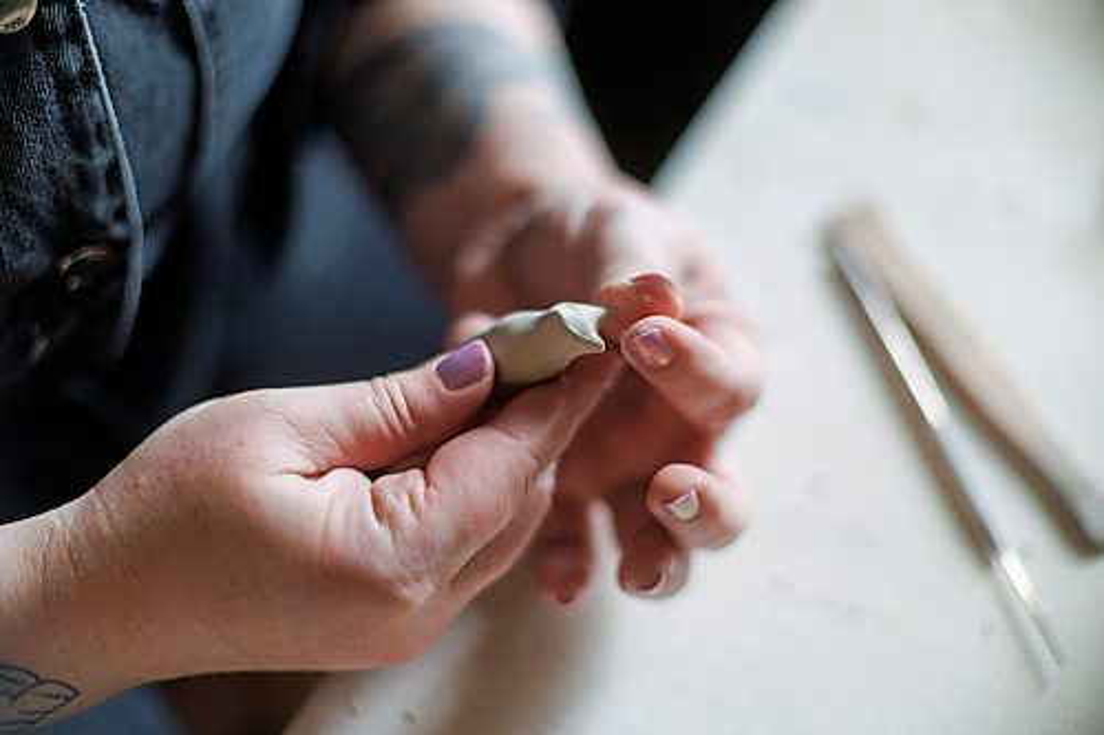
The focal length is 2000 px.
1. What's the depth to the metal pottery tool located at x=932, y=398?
611 mm
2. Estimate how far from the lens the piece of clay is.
521 mm
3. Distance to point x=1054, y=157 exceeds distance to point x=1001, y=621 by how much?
111 mm
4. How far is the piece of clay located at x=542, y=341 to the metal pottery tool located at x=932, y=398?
150 mm
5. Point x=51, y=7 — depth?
509 mm
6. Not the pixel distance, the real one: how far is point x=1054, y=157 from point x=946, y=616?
189 mm
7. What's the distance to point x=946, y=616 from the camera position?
564 mm
